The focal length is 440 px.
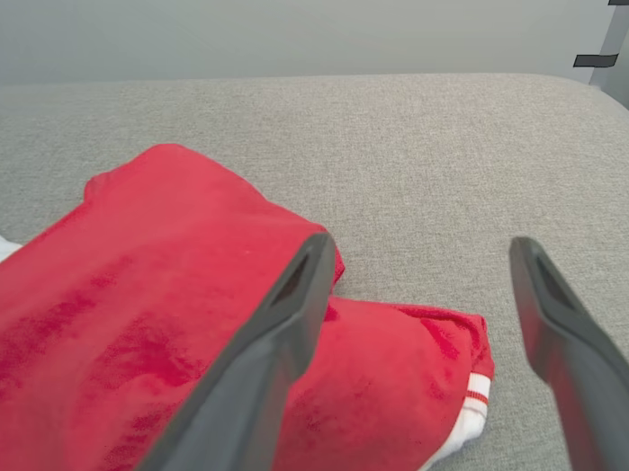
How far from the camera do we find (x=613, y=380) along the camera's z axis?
62mm

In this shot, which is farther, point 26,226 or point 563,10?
point 563,10

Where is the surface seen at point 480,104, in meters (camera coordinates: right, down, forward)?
(0.147, -0.117, 0.369)

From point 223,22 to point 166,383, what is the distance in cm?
55.7

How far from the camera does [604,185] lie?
0.929 ft

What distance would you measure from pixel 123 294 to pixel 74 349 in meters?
0.023

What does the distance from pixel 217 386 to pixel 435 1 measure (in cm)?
60.5

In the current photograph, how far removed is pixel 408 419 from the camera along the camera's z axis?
14.9cm

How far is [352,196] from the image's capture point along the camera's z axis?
0.944ft

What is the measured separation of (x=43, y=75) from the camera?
678mm

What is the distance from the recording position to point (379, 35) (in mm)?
589

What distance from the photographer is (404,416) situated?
0.149 m

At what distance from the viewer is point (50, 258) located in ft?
0.645

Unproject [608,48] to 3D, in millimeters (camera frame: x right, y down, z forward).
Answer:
(430, -278, 563)

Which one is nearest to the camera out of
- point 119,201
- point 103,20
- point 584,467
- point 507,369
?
point 584,467

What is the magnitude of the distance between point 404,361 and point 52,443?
11.4 cm

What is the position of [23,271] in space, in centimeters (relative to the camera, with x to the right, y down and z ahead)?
(-11.0, 1.4, 19.3)

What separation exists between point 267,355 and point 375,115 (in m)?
0.312

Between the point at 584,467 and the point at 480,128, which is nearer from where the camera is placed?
the point at 584,467

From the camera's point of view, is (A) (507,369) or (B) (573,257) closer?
(A) (507,369)

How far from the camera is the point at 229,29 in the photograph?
0.606m

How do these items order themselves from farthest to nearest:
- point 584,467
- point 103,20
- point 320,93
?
point 103,20
point 320,93
point 584,467

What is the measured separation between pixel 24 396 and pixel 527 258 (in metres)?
0.172
